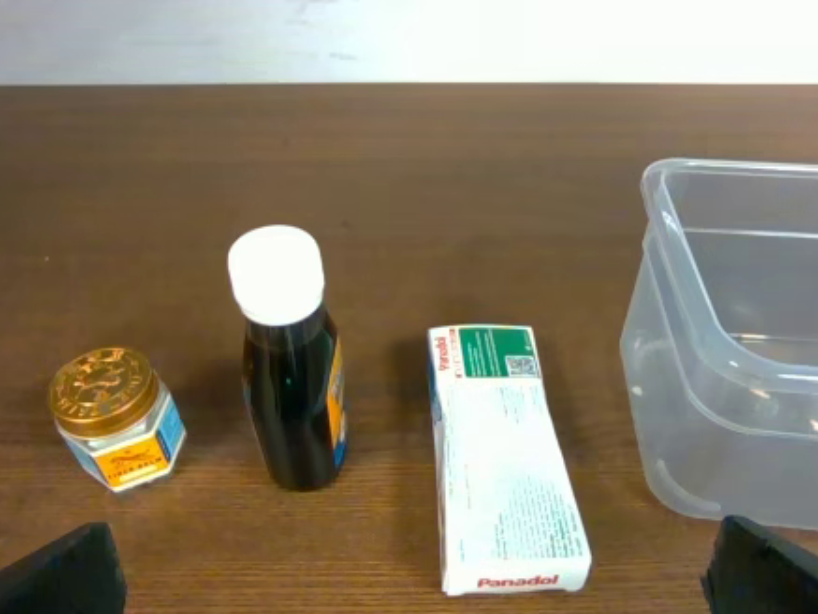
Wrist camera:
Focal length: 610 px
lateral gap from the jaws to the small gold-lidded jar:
Left by 4.6 inches
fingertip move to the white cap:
Left by 1.8 inches; up by 0.3 inches; forward by 4.5 inches
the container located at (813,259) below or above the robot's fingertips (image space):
Above
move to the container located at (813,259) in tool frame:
Right by 7.5 inches; down by 0.9 inches; forward by 8.3 inches
